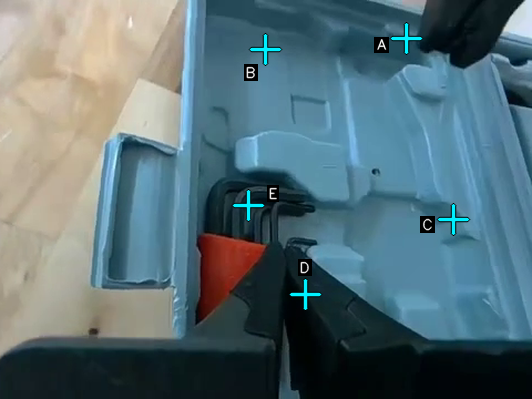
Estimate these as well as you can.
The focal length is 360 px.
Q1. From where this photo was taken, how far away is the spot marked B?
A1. 16.2 centimeters.

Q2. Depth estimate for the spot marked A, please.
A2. 17.2 centimeters.

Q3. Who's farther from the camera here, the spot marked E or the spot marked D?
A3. The spot marked E.

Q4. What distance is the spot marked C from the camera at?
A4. 15.3 centimeters.

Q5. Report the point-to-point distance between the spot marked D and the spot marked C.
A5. 10.4 centimeters.

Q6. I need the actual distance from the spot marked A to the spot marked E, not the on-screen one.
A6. 11.6 centimeters.

